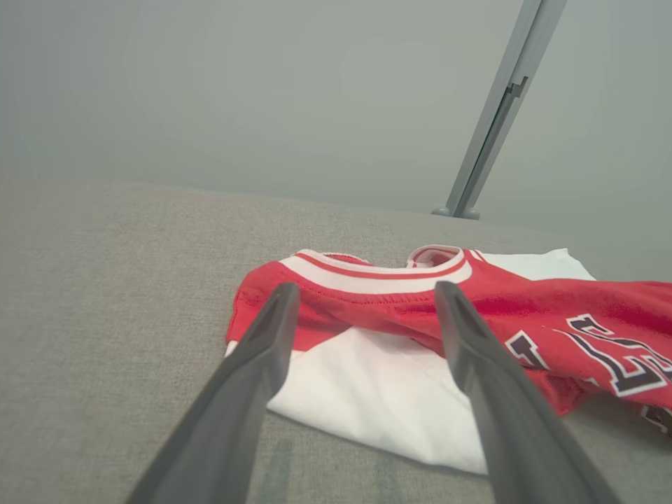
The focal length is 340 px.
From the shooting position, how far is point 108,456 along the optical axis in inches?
5.91

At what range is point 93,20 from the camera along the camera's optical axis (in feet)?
1.643

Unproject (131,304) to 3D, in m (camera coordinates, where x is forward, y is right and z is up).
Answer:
(0.222, -0.126, -0.033)

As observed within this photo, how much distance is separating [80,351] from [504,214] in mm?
767

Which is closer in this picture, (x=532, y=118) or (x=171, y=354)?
(x=171, y=354)

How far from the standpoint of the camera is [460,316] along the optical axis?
0.085 m

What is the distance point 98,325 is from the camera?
0.677ft

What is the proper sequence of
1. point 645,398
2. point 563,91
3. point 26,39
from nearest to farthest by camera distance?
point 645,398, point 26,39, point 563,91

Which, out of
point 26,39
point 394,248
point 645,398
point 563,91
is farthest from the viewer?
point 563,91

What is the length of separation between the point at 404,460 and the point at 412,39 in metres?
0.584

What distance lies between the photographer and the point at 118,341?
7.79 inches

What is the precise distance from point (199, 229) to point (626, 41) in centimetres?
76.3

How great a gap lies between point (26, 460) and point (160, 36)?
0.556 meters

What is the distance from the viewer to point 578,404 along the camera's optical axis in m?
0.189

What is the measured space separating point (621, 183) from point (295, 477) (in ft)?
2.962

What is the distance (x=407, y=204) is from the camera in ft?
2.295

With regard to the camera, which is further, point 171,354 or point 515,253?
point 515,253

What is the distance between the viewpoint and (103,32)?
51.0 centimetres

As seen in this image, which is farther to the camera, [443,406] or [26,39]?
[26,39]

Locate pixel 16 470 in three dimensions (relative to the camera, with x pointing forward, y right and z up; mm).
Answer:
(142, -132, -90)

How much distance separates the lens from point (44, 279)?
0.233 metres

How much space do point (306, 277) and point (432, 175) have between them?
0.534 meters

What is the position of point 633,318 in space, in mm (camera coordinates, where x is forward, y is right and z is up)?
(195, 190, -42)
